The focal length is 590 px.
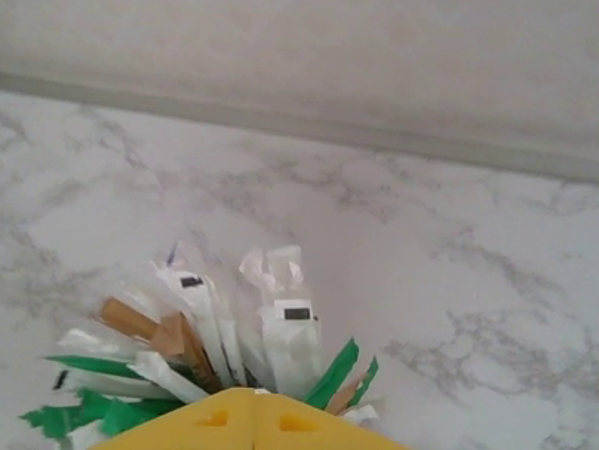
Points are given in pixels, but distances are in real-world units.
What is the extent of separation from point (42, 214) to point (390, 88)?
35.6 cm

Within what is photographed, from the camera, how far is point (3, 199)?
58.2cm

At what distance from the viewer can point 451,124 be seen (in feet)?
1.65

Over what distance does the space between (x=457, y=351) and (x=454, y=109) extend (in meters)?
0.19

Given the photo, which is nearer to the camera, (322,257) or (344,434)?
(344,434)

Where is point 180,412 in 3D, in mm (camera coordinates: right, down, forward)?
(-17, 26, 83)

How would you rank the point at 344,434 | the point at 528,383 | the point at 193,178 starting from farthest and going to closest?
the point at 193,178
the point at 528,383
the point at 344,434

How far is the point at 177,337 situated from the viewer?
257mm

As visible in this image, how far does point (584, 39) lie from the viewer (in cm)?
37.7

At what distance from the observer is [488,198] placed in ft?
1.58

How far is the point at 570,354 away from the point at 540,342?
0.76 inches

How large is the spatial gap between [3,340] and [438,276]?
38.0 centimetres

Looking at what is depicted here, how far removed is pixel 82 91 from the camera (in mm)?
629

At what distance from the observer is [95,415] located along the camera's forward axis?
24.0cm

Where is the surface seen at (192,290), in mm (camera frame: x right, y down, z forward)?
(-48, 29, 260)

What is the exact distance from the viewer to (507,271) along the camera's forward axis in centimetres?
45.4
